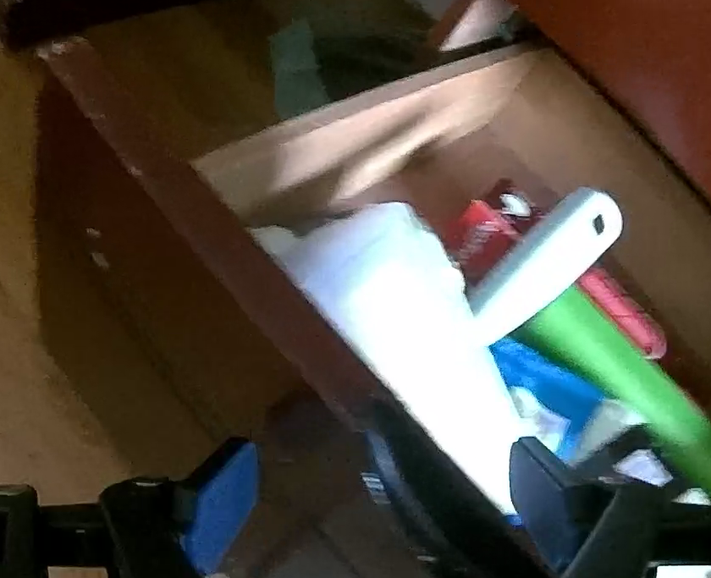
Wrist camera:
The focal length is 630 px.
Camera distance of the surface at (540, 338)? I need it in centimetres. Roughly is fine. The surface at (540, 338) sits about 31 centimetres away.
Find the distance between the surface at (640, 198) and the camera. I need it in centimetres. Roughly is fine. The surface at (640, 198) sits about 44 centimetres away.
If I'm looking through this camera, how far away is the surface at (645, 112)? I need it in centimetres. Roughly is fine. The camera is 29 centimetres from the surface at (645, 112).
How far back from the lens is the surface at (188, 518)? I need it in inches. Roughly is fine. Around 4 inches.
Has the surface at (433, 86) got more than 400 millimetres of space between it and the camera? no
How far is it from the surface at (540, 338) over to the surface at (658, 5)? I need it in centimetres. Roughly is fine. About 18 centimetres.
